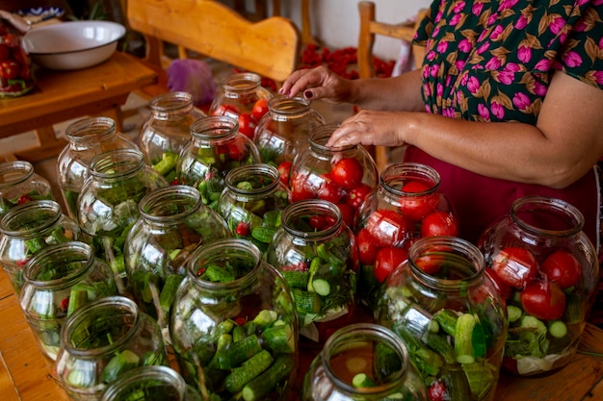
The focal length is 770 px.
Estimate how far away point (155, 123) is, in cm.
133.8
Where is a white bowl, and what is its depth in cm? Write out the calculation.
Location: (73, 43)
Edges: (25, 48), (124, 34)
Size in the image = sqrt((124 - 25)**2 + (48 - 34)**2) = 100 px
True size ~ 28.3 cm
Depth = focal length * true size / size in the image = 770 * 28.3 / 100 = 217.9 cm
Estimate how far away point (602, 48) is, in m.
1.157
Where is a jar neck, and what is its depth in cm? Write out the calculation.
Location: (355, 349)
Edges: (324, 346), (408, 367)
Size in the image = sqrt((408 - 324)**2 + (367 - 346)**2) = 87 px
True size ~ 9.4 cm
Depth = focal length * true size / size in the image = 770 * 9.4 / 87 = 83.2 cm
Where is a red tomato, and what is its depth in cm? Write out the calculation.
Location: (515, 266)
Edges: (493, 258), (536, 274)
Size in the image = sqrt((536 - 493)**2 + (274 - 258)**2) = 46 px
True size ~ 5.7 cm
Depth = focal length * true size / size in the image = 770 * 5.7 / 46 = 95.4 cm
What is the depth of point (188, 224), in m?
1.002
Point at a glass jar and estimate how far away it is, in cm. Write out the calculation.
Location: (541, 281)
Edges: (537, 196), (545, 371)
Size in the image = sqrt((545 - 537)**2 + (371 - 196)**2) = 175 px
True size ~ 22.1 cm
Depth = focal length * true size / size in the image = 770 * 22.1 / 175 = 97.2 cm
